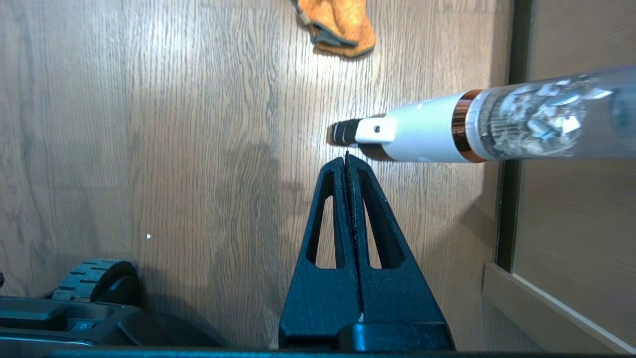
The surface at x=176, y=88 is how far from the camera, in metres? approximately 0.521 metres
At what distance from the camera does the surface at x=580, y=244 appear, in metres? approximately 0.371 metres
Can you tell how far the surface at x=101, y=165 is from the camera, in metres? approximately 0.530 metres
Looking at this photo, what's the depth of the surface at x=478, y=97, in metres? approximately 0.300 metres
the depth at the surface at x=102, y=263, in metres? approximately 0.472 metres
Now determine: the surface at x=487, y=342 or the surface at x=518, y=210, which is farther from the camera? the surface at x=487, y=342
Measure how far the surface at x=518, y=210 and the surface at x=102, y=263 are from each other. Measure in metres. approximately 0.632 metres
